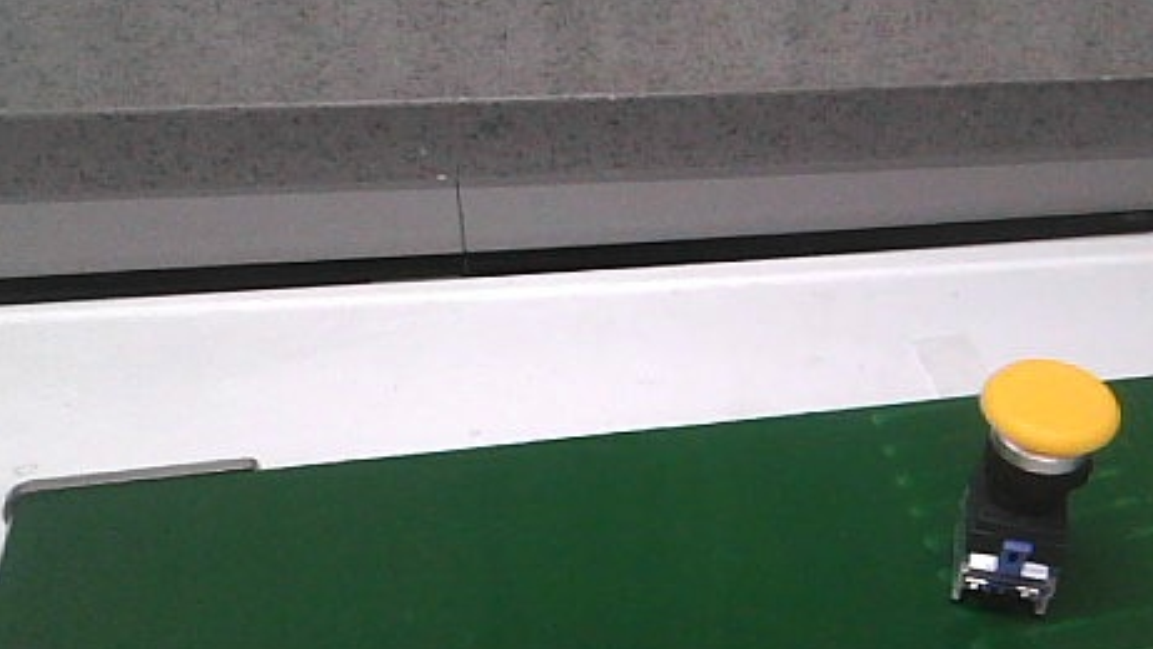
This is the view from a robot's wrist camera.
Query: Estimate how far from the lens the yellow button seen at <1051, 408> is. Measure in cm. Tell me briefly.
Result: Estimated at 35.4cm.
Query: Any idea how wide the yellow button seen at <1051, 408> is (cm)? Tell me briefly.
Result: About 3.9cm.
